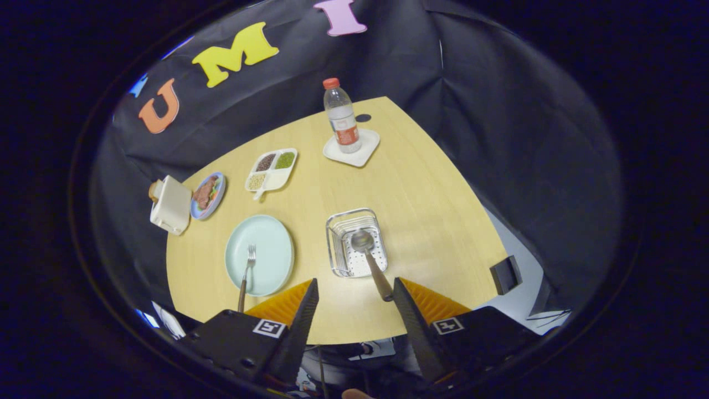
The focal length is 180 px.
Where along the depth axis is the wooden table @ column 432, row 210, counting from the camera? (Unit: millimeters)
The wooden table @ column 432, row 210 sits about 334 mm away.
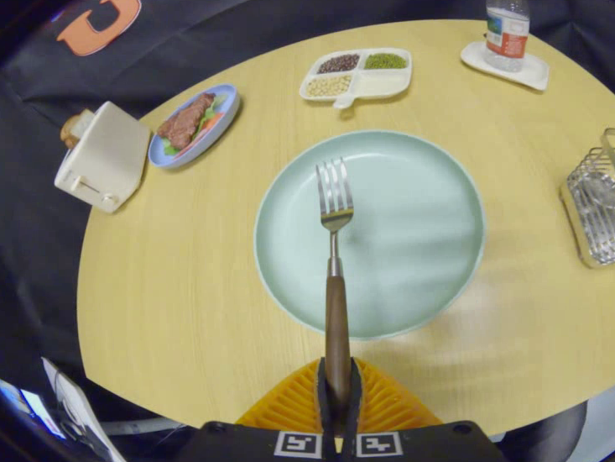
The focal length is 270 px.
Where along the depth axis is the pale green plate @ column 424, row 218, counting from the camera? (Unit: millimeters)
The pale green plate @ column 424, row 218 sits about 219 mm away.
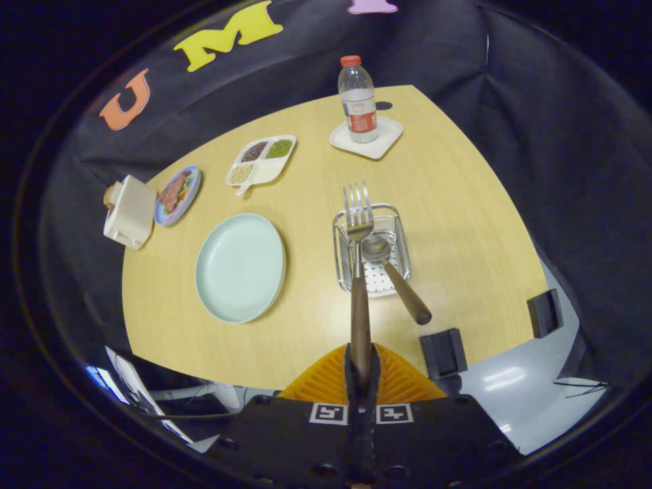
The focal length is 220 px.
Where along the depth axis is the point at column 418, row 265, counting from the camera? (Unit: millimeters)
The point at column 418, row 265 sits about 288 mm away.
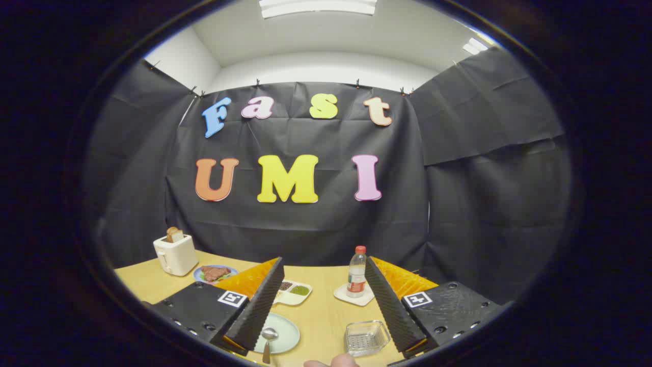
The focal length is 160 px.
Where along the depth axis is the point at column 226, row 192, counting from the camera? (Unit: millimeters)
The point at column 226, row 192 sits about 791 mm away.
